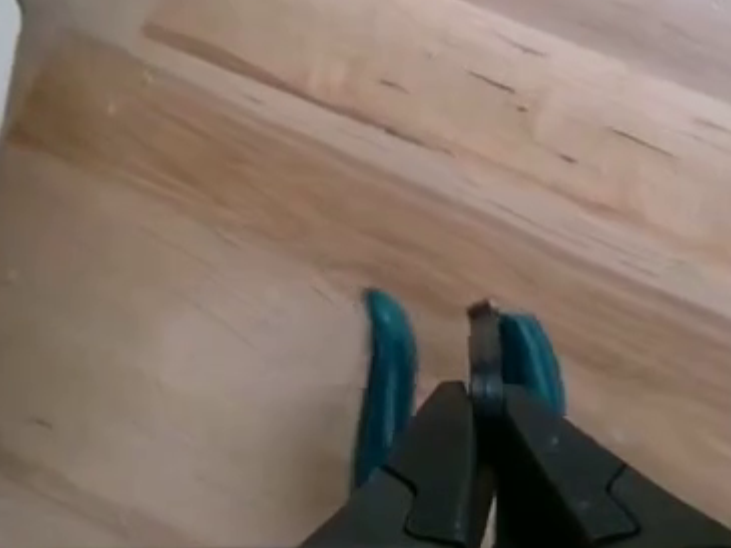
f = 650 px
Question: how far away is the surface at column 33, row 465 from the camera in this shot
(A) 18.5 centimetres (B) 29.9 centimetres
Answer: (A)

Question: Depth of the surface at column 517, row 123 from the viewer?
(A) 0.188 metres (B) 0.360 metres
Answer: (A)

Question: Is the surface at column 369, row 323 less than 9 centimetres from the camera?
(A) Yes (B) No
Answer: (B)

